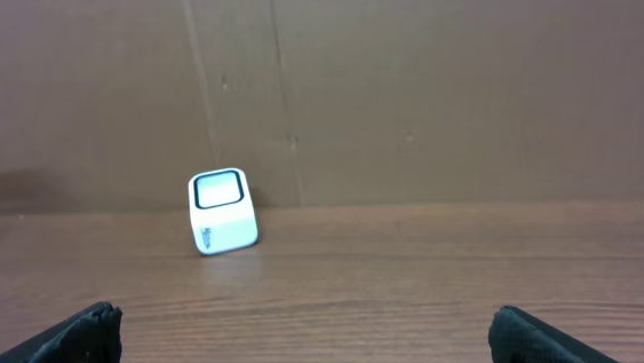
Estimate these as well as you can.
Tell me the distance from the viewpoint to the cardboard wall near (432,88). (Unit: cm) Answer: Roughly 56.1 centimetres.
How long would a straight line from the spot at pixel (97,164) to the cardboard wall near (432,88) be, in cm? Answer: ~63.4 centimetres
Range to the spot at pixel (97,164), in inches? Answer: 28.2 inches.
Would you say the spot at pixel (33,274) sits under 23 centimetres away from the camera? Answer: no
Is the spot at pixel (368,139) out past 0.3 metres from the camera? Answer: yes
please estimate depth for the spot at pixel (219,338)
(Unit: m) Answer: About 0.374 metres from the camera.
